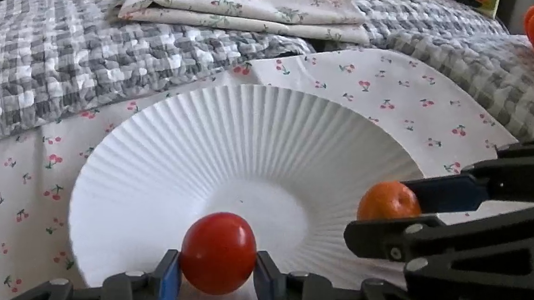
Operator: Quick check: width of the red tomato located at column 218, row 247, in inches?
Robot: 1.2 in.
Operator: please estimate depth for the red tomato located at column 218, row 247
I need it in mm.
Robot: 137 mm.
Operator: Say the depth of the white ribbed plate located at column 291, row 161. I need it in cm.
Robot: 24.5 cm.
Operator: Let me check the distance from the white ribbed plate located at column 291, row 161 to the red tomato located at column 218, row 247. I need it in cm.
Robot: 12.6 cm.
